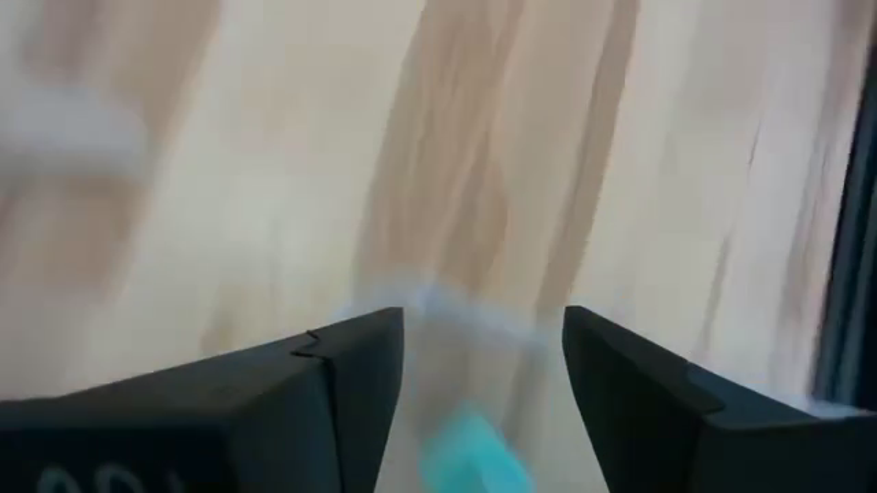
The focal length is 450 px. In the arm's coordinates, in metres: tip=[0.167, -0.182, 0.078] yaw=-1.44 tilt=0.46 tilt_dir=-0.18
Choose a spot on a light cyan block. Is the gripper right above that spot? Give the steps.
Light cyan block: at (473, 456)
Where the gripper would land: (433, 309)
Error right in the image ≈ 0.018 m
Error up in the image ≈ -0.068 m
Image right, in the arm's axes = (cos(yaw), sin(yaw)) = (cos(-1.44), sin(-1.44)) = (0.130, -0.991)
Image up, in the arm's axes = (-sin(yaw), cos(yaw)) = (0.991, 0.130)
Move = error right × image right + error up × image up = 0.018 × (0.130, -0.991) + (-0.068) × (0.991, 0.130) = (-0.065, -0.027) m
Target = tip + move = (0.167, -0.182) + (-0.065, -0.027) = (0.102, -0.209) m
Distance to move = √((-0.065)² + (-0.027)²) = 0.070 m
Lined up (within 0.02 m)? 0.070 ≥ 0.02, so no
